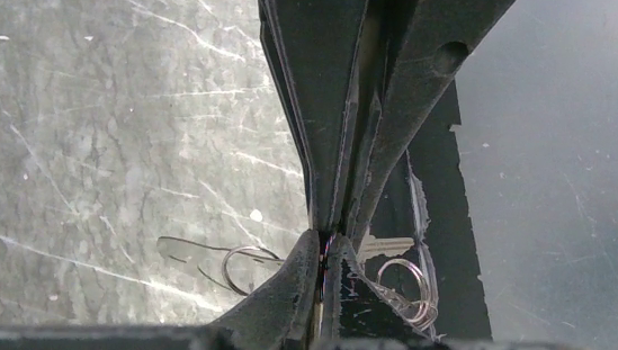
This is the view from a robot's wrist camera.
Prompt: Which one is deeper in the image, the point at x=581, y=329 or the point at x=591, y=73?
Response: The point at x=591, y=73

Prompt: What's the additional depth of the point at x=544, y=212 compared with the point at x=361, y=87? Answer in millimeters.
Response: 329 mm

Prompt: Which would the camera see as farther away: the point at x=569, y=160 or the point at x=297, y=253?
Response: The point at x=569, y=160

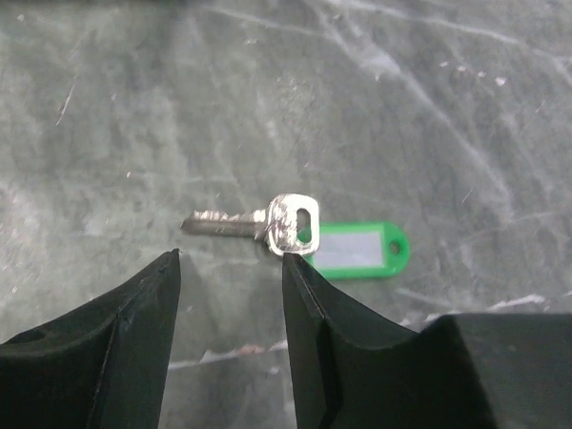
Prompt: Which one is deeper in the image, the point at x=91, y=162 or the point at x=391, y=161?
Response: The point at x=391, y=161

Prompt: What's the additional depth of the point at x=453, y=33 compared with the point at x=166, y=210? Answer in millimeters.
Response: 47 mm

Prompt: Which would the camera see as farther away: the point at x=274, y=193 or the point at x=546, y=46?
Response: The point at x=546, y=46

